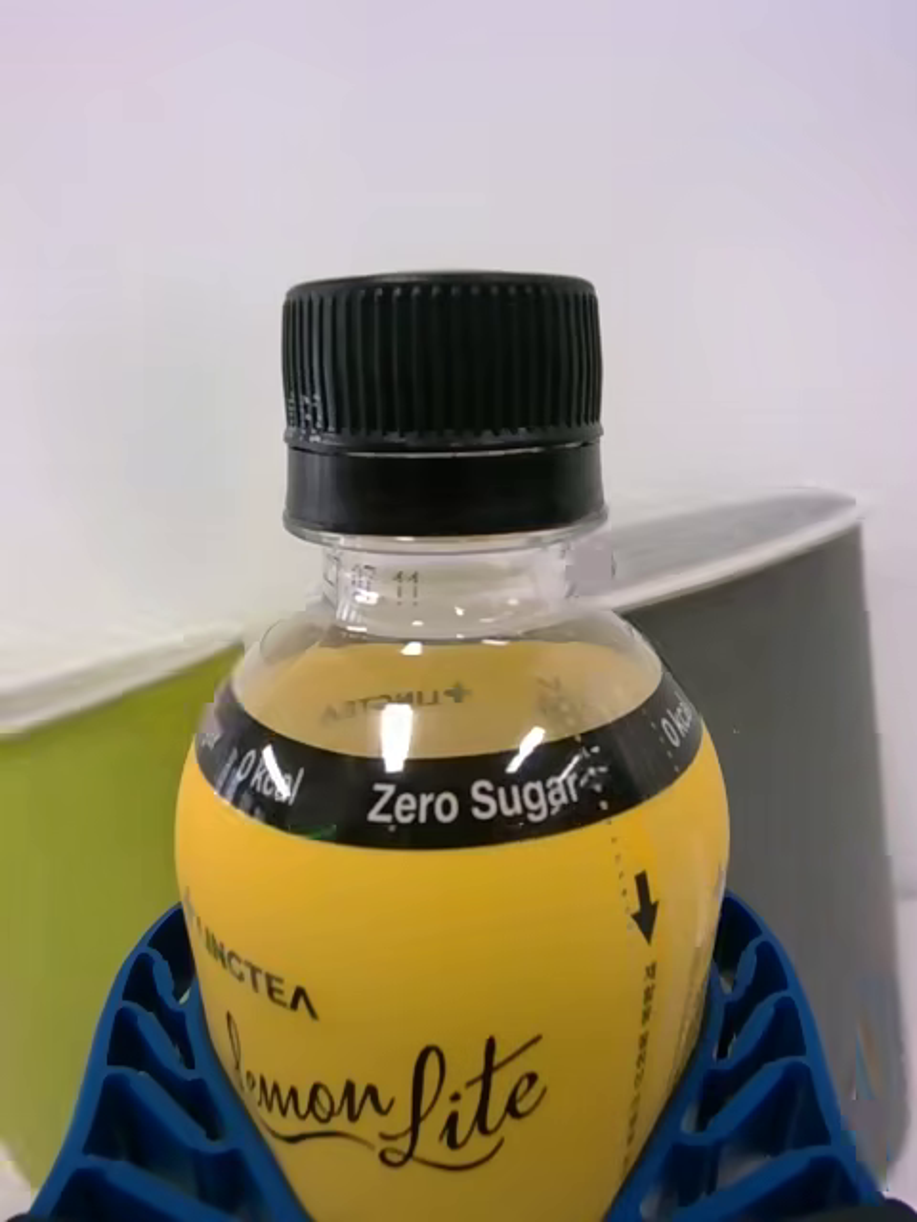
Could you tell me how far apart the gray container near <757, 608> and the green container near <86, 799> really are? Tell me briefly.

It comes to 25.1cm.

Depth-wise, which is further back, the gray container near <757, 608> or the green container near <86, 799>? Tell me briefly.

The green container.

